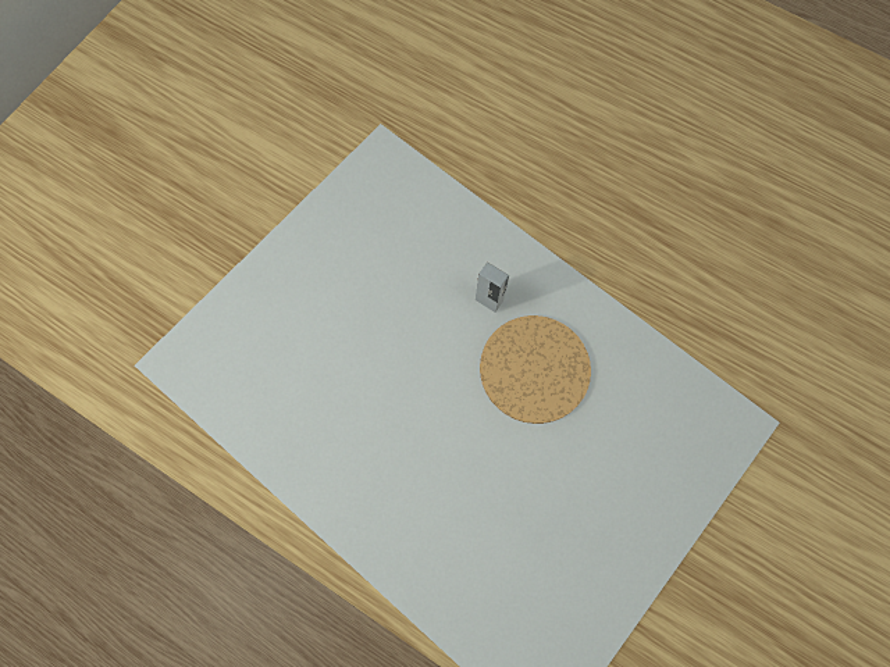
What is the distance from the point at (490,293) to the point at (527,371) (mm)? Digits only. 68
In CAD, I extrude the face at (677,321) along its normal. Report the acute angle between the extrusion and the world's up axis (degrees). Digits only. 0
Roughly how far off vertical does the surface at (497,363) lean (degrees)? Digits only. 90
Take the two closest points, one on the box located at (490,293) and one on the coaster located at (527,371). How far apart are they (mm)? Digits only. 12
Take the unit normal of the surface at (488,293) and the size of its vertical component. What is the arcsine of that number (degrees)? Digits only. 0
